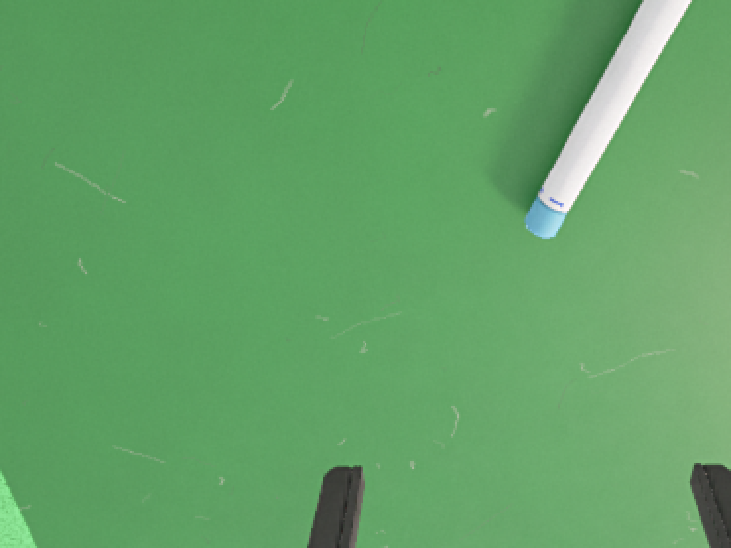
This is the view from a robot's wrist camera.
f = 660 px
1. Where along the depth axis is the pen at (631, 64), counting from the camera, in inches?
6.3 inches
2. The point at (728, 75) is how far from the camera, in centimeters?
16.7 centimeters
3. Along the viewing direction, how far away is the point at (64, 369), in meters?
0.265 meters
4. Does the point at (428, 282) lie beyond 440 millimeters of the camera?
Nope
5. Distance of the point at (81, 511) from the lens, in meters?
0.317 meters
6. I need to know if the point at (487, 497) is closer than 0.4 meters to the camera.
Yep
